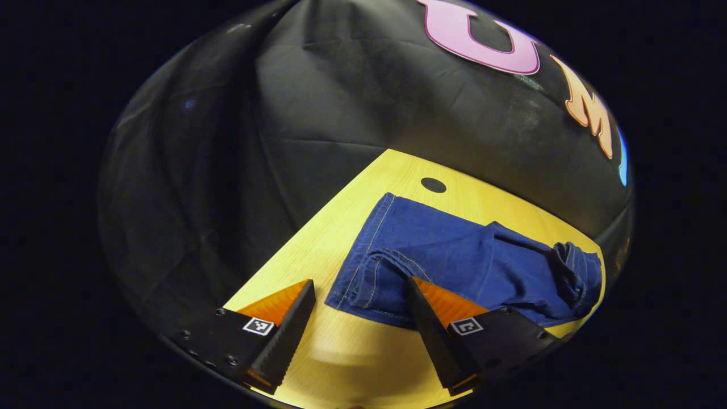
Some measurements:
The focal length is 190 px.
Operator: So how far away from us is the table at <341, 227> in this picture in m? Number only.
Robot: 0.205
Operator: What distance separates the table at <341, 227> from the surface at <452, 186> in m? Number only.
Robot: 0.251
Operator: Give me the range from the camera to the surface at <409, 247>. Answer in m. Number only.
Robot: 0.187
